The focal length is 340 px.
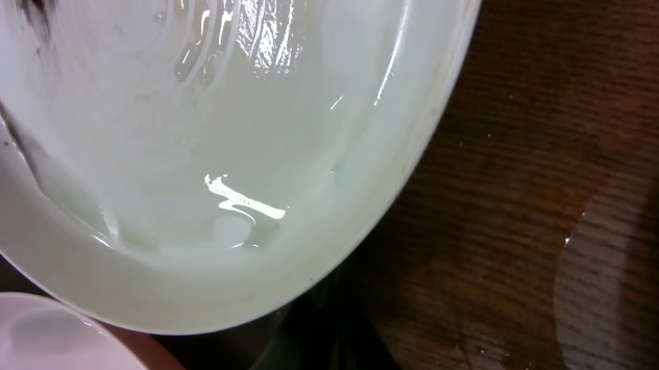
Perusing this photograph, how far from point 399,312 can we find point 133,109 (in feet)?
0.349

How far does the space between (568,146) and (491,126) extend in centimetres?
1.9

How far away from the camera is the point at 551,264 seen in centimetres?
8.8

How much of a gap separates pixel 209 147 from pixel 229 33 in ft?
0.114

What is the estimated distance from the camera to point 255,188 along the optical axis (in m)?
0.105

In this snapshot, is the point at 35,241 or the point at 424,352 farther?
the point at 35,241

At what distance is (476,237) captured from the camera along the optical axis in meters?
0.093

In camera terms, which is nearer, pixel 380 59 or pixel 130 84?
pixel 380 59

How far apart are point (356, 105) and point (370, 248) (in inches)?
1.64

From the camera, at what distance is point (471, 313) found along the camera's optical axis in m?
0.094

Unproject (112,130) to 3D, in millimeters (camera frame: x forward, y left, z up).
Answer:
(115, 75, 19)

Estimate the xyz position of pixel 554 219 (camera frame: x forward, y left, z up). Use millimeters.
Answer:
(88, -58, -9)

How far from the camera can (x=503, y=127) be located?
89 mm

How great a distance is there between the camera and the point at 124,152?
0.378ft

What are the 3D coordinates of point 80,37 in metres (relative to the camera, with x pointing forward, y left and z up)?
(0.110, 0.083, 0.049)

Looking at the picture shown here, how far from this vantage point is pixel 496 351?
0.093 metres

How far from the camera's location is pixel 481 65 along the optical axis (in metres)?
0.090

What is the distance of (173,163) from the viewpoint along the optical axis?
0.111 metres

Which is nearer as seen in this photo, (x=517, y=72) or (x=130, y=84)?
(x=517, y=72)

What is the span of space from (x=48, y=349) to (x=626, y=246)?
204 mm
